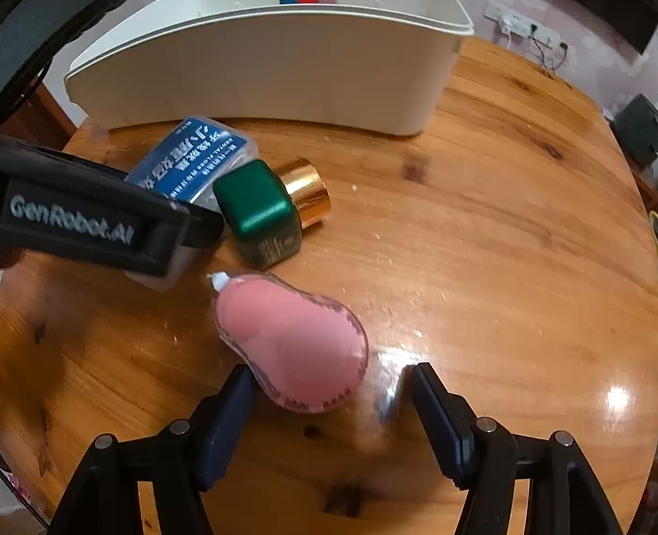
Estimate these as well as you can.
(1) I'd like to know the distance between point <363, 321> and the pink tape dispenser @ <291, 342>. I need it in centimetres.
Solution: 3.5cm.
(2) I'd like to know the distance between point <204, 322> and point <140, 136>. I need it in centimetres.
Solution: 17.3cm.
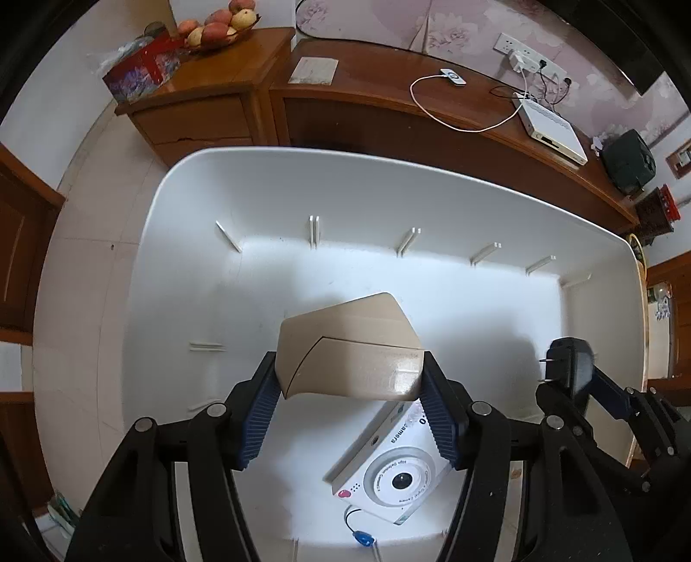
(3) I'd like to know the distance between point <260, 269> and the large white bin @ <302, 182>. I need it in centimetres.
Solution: 7.4cm.
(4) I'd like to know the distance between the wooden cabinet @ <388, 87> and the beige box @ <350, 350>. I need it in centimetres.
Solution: 78.8cm.
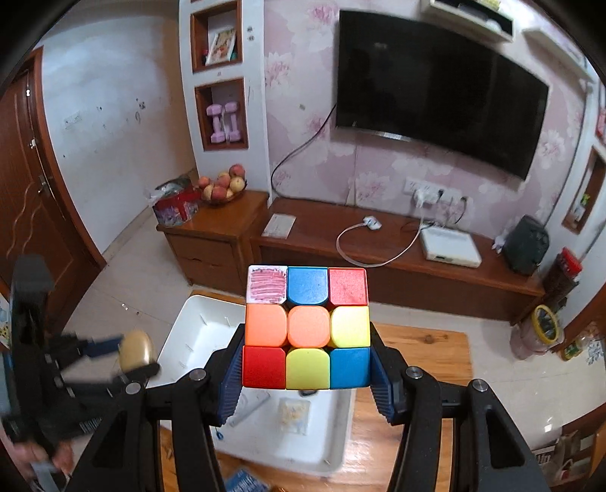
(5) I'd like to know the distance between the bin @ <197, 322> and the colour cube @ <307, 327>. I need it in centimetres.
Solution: 38.5cm.
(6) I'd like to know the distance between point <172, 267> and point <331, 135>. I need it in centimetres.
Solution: 127.9cm.
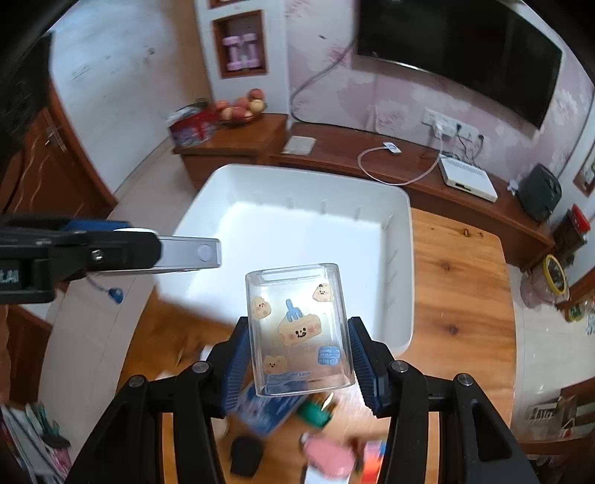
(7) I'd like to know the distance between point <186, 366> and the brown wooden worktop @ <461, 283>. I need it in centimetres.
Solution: 44.2cm.
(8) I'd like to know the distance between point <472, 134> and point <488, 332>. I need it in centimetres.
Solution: 115.0cm.
